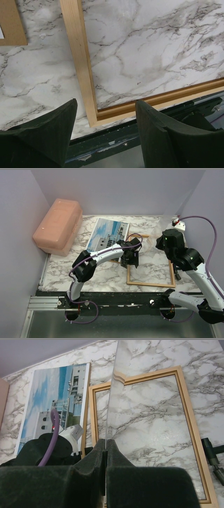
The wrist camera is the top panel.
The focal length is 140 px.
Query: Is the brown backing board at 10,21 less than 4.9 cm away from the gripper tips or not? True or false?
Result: false
